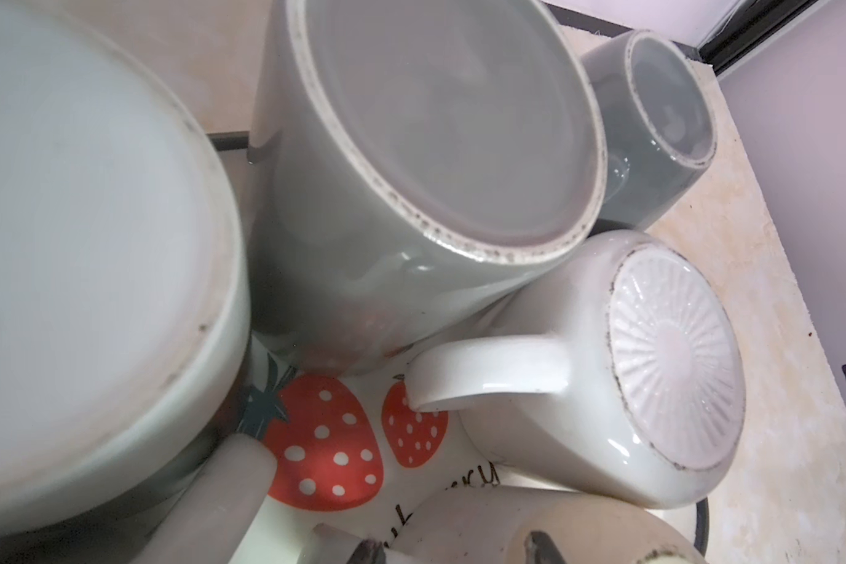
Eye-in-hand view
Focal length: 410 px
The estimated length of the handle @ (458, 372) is 50 millimetres.
